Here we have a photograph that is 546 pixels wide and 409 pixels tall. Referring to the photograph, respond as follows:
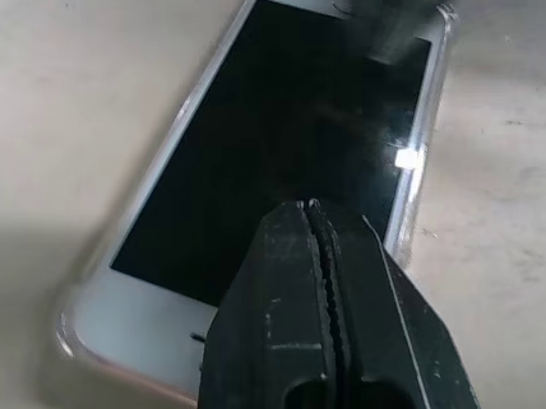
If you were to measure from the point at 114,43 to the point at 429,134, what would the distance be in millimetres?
87

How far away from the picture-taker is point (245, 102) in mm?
124

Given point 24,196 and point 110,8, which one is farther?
point 110,8

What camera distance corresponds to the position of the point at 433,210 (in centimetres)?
11.5

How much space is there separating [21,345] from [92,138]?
50 millimetres

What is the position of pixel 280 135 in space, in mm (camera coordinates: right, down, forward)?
(2, -16, 118)

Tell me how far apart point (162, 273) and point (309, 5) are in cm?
9.0

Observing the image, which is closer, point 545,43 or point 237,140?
point 237,140

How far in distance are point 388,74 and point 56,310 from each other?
0.10 m

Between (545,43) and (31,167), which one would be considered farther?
(545,43)

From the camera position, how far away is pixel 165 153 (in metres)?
0.12

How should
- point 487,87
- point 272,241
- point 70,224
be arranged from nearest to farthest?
point 272,241 < point 70,224 < point 487,87

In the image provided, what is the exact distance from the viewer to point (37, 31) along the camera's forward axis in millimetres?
138

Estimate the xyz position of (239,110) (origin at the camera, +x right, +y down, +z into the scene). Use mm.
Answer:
(-8, -23, 122)

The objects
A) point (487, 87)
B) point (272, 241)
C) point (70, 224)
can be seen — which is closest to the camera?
point (272, 241)

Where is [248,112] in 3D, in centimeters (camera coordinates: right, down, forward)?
(-0.6, -2.2, 12.2)

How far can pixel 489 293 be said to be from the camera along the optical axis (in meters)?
0.10

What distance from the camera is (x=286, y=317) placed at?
6.3 cm

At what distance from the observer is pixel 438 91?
13.2 cm

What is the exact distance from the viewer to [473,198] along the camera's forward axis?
0.384 feet

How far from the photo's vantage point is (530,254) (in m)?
0.11
